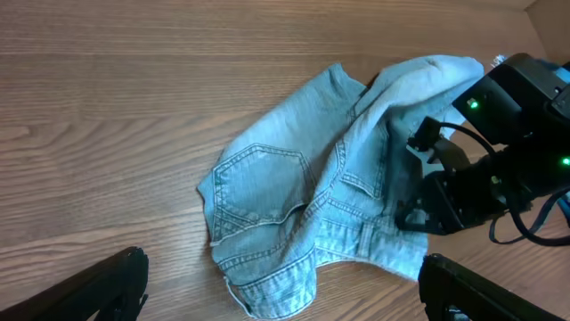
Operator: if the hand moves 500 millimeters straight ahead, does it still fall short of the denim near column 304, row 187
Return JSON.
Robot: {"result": false}
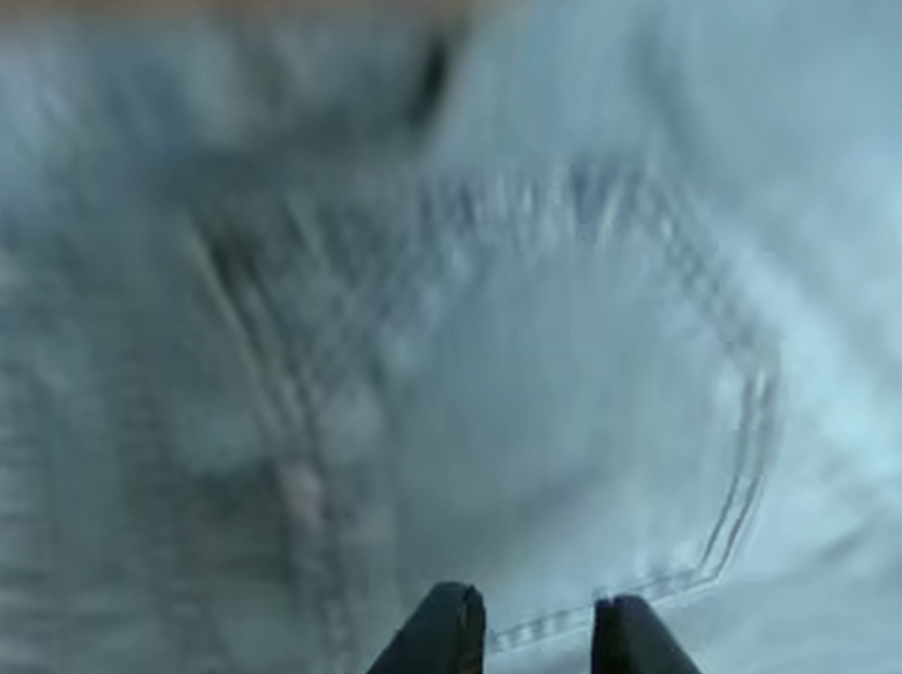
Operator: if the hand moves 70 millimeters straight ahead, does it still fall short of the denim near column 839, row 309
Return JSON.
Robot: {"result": true}
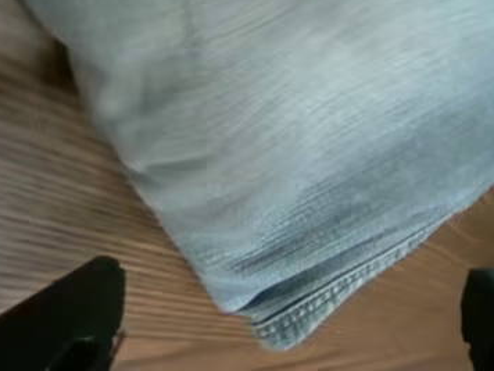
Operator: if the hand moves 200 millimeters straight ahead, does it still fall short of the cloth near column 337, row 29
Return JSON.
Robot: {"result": false}
